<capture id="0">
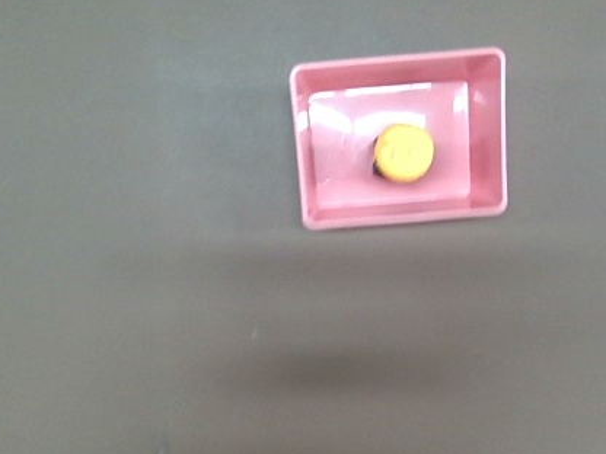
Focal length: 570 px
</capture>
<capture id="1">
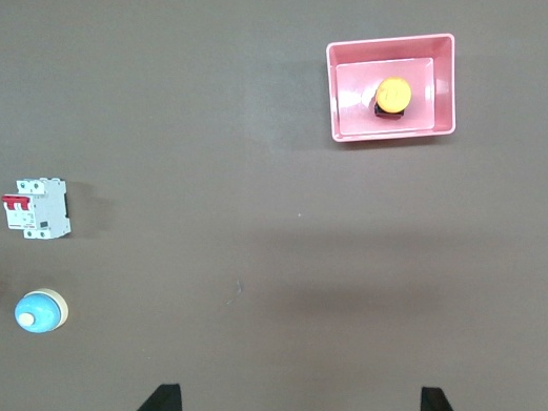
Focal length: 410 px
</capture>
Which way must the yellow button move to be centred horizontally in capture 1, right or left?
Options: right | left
left
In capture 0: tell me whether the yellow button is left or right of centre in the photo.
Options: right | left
right
